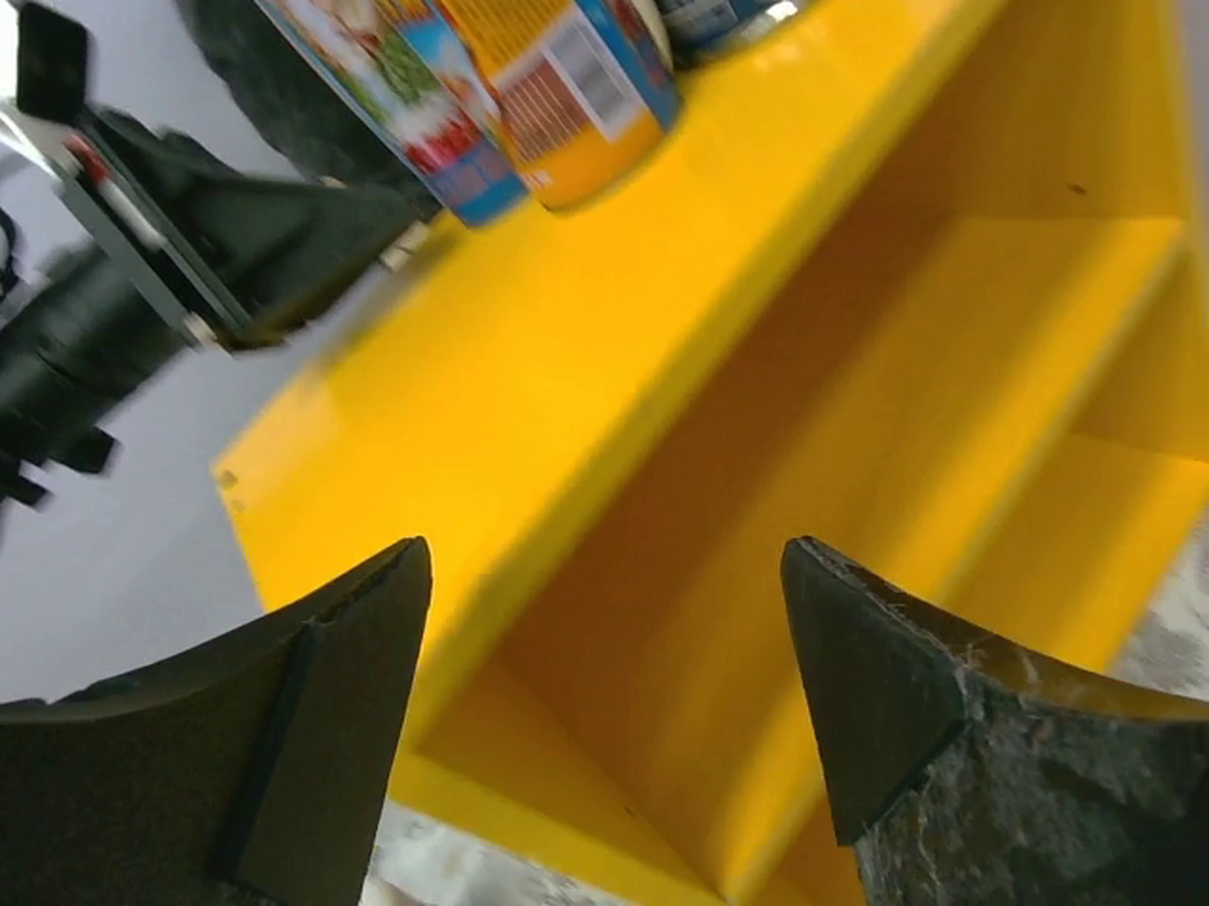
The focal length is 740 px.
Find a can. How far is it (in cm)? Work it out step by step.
Pixel: (577, 74)
Edges: (498, 105), (650, 33)
Size in the image = √((650 - 498)² + (105 - 33)²) = 168 px
Actual size ≈ 5.7 cm
Depth = focal length × actual size / size in the image = 740 × 5.7 / 168 = 25.1 cm
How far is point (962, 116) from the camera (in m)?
0.327
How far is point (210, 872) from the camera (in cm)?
7.1
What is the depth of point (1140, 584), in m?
0.391
